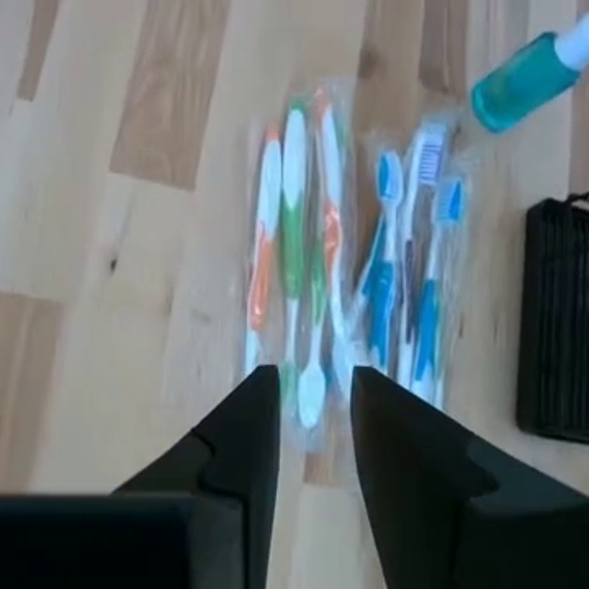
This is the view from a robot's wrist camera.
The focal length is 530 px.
Relative to the toothbrush near (295, 154), is the teal bottle near (539, 72) on the left or the right in the image?
right
Considering only down and up in the image, which one brings the gripper closer to the teal bottle near (539, 72)?
up
